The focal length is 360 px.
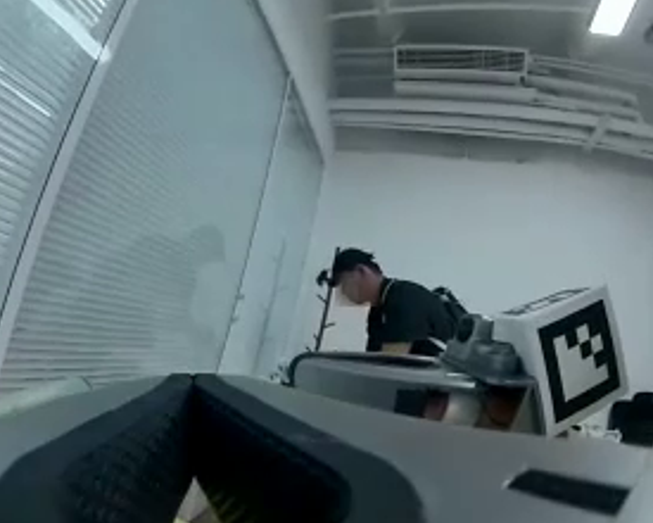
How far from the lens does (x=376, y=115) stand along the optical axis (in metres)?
2.571

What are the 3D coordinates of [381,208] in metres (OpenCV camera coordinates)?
(0.416, -0.392, 2.795)

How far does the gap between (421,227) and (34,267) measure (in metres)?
2.576

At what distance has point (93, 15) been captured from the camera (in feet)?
1.753

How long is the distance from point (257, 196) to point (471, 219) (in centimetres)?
183.9

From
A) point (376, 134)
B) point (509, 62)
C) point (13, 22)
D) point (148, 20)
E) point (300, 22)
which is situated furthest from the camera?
point (376, 134)

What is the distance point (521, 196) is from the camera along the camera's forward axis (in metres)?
2.797

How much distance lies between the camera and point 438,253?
2739 mm

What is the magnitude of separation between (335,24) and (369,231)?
157.0 cm

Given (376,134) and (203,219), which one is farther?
(376,134)

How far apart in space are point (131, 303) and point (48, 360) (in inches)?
11.16

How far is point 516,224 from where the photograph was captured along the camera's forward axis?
2758 mm

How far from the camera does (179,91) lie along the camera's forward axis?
88.9 cm

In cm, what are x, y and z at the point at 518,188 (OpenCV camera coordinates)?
(150.2, -50.5, 280.8)

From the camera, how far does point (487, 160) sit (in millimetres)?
2857

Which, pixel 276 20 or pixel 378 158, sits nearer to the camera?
pixel 276 20

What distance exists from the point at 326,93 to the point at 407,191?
95.5 cm

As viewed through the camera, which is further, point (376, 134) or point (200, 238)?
point (376, 134)

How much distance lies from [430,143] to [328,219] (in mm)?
1044

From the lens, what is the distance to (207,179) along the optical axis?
1132 millimetres

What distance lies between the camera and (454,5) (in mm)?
1883

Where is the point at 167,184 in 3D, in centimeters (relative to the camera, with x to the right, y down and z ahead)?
(-43.8, -21.5, 91.9)

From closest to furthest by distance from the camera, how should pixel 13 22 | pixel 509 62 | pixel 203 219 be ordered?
1. pixel 13 22
2. pixel 203 219
3. pixel 509 62
